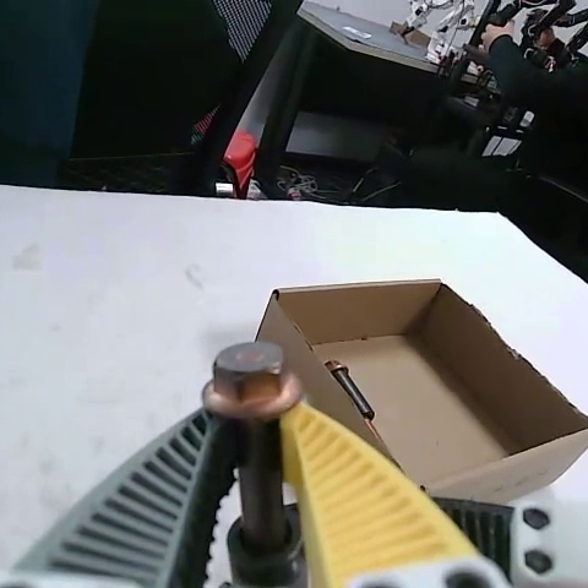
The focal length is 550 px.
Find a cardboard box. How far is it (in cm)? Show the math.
Location: (477, 428)
Edges: (307, 288), (552, 482)
Size in the image = sqrt((552 - 307)^2 + (482 - 288)^2) = 313 px
Actual size: about 18.5 cm
Distance = focal length * actual size / size in the image = 550 * 18.5 / 313 = 32.5 cm
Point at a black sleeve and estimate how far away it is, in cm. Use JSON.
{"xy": [575, 91], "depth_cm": 140.6}
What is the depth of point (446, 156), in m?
1.822
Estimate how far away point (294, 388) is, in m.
0.115
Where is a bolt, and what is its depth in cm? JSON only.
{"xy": [537, 560], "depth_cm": 11.1}
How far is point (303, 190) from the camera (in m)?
2.237
